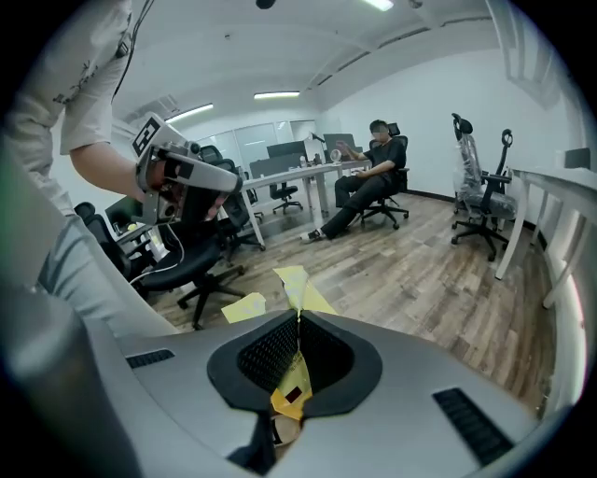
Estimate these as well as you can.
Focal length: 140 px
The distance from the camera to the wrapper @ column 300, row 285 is 0.13 m.
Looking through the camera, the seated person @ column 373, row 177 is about 1.23 m away.
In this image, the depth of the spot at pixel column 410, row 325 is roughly 0.53 m.
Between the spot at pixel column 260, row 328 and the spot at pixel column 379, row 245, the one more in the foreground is the spot at pixel column 260, row 328.
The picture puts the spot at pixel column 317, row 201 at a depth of 3.08 m.
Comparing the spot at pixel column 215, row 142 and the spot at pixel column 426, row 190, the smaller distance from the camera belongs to the spot at pixel column 426, row 190.
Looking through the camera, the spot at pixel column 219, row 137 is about 2.96 m away.
